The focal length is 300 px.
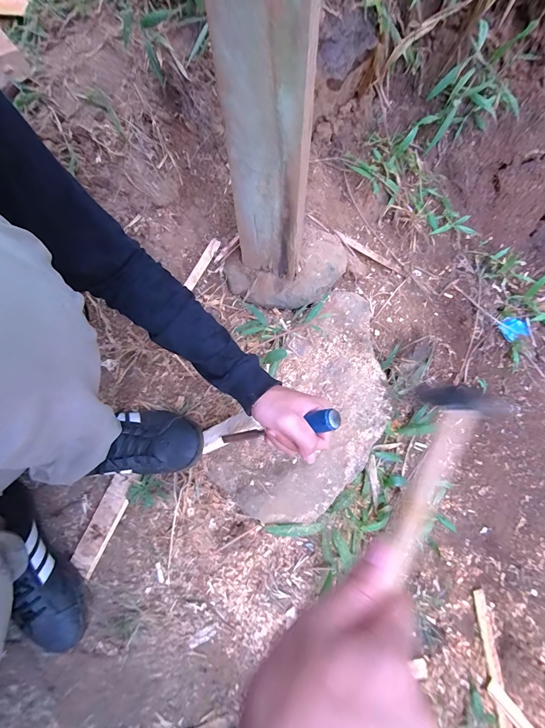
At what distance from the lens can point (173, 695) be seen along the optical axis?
0.53 meters

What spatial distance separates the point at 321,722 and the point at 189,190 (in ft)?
2.31

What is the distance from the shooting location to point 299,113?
31.9cm

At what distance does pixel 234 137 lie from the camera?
0.36 metres

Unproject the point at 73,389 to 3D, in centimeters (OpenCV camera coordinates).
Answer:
(-13.1, 1.7, 19.9)

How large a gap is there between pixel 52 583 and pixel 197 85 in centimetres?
87.9

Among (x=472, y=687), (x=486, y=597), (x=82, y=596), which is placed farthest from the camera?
(x=486, y=597)

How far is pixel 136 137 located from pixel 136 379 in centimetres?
45.0

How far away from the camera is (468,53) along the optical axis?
0.66m

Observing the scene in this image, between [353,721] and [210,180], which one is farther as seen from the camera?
[210,180]

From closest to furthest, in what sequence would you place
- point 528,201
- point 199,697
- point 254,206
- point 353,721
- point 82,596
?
point 353,721 < point 254,206 < point 82,596 < point 199,697 < point 528,201

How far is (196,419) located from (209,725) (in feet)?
1.76

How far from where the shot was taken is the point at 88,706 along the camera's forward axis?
491 mm

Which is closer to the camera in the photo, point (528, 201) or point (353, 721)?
point (353, 721)

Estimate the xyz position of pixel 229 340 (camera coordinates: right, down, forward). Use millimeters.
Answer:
(-54, -29, 385)

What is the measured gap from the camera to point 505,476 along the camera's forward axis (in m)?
0.71

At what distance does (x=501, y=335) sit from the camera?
785 millimetres

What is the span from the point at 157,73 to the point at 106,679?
1.04 meters

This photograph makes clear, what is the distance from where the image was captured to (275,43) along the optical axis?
27.1 centimetres

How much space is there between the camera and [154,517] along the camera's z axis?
0.53 metres

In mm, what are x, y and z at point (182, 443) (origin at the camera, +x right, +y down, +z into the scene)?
(-141, 124, 475)

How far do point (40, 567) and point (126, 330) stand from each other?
0.39 m
